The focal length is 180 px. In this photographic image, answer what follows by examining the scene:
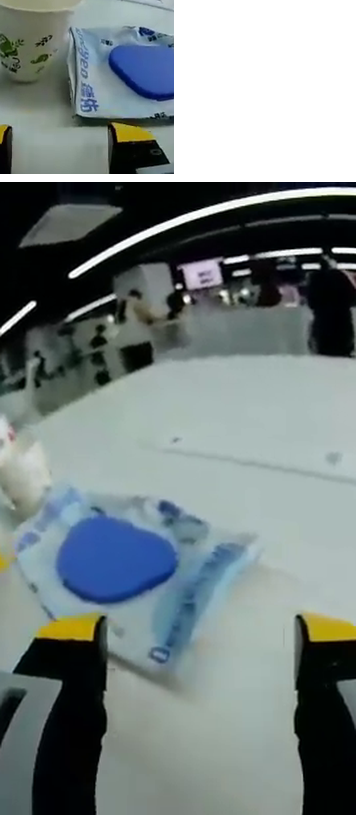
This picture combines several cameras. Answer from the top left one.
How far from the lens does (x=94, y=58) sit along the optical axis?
17.9 centimetres

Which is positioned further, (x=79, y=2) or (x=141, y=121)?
(x=141, y=121)

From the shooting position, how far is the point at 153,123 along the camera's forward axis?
168 mm

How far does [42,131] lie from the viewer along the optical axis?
0.136 m

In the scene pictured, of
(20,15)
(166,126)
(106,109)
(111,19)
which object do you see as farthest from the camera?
(111,19)

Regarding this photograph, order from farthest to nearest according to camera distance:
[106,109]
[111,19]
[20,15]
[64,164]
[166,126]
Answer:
[111,19]
[166,126]
[106,109]
[64,164]
[20,15]

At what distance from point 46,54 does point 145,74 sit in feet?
0.348

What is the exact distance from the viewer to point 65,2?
122 millimetres

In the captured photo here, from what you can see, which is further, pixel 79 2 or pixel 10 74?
pixel 10 74

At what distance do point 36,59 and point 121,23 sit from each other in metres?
0.164

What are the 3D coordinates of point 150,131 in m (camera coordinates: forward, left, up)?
(0.162, -0.060, -0.044)

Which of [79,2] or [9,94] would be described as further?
[9,94]

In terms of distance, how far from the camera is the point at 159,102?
0.171 meters

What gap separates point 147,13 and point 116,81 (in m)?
0.188

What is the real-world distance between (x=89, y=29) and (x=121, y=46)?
0.041 metres

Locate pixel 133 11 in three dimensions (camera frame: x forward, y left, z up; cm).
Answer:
(27.9, -8.1, 12.2)

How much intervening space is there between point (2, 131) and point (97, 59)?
116 millimetres

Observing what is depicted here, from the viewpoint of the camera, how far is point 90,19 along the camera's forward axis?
0.233 metres

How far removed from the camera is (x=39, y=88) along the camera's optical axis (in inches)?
6.12

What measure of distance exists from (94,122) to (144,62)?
8.8cm

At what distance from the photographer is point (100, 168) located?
13.3 centimetres

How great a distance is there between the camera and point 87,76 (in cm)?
16.1

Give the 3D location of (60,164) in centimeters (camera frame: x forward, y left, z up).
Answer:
(12.6, 1.7, -5.8)
